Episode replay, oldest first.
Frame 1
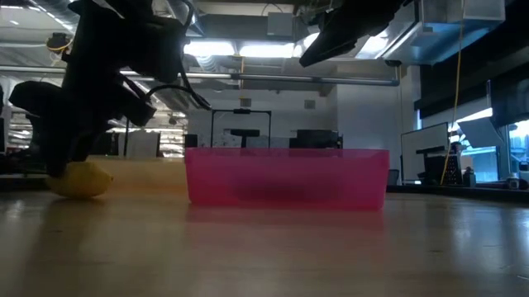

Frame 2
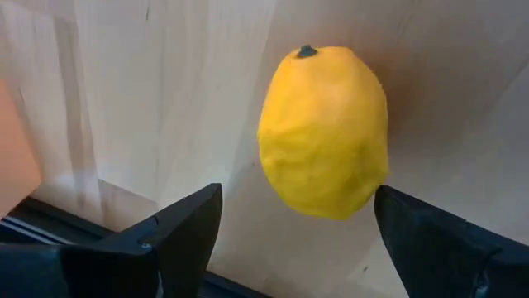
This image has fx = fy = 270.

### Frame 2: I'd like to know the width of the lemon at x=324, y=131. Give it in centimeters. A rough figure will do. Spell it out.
Four centimetres

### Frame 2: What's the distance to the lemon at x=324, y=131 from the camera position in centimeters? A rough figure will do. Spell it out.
Eight centimetres

